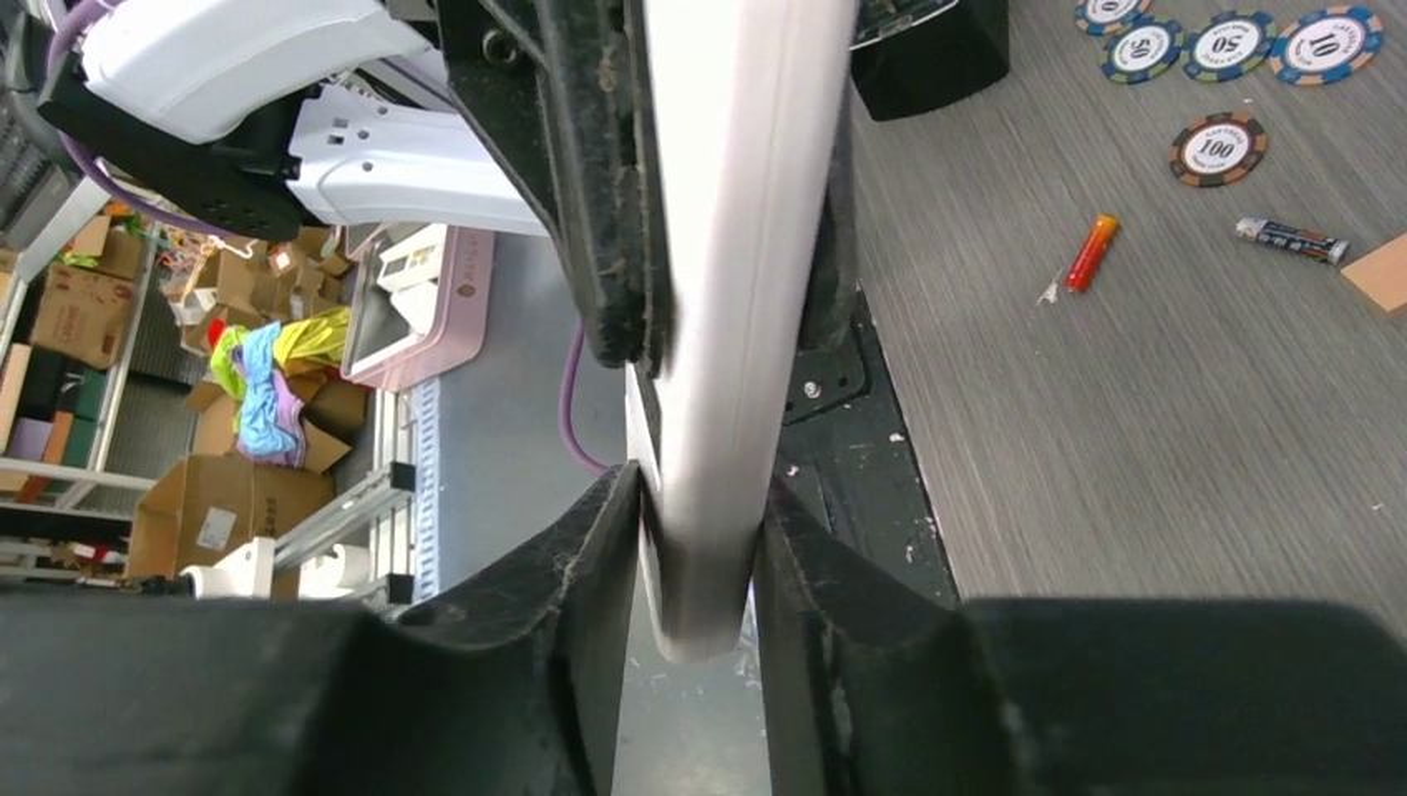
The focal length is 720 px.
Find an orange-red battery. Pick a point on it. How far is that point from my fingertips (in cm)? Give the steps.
Where the fingertips would meet: at (692, 481), depth ≈ 14.9 cm
Orange-red battery: at (1105, 224), depth ≈ 37.3 cm
Ahead = object depth - fingertip depth = 37.3 - 14.9 = 22.4 cm
Right of the fingertips ≈ 21.1 cm
Down from the fingertips ≈ -10.9 cm
Distance = √(ahead² + right² + down²) = √(22.4² + 21.1² + (-10.9)²) = 32.6 cm
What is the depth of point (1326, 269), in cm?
31.7
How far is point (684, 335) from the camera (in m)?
0.091
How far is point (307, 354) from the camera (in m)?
2.394
